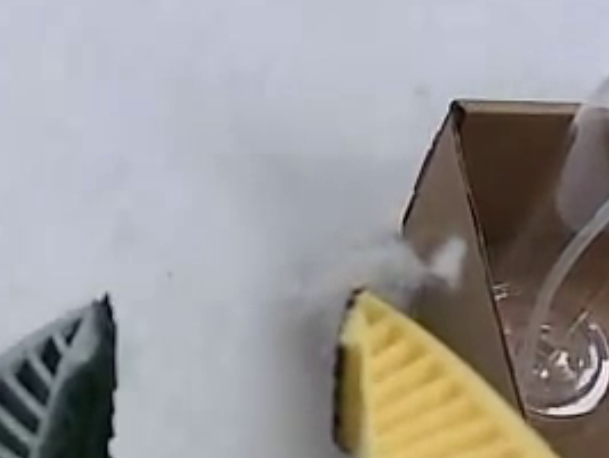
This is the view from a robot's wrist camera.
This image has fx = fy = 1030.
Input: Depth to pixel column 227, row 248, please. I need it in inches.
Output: I'd estimate 11in.
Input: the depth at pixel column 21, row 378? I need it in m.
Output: Approximately 0.11m.
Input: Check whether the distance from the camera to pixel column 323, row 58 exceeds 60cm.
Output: no
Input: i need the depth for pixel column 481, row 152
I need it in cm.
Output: Pixel column 481, row 152 sits about 26cm away.
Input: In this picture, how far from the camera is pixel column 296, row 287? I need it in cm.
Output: 27cm from the camera.
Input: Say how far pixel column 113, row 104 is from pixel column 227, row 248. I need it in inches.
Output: Straight line: 2in.
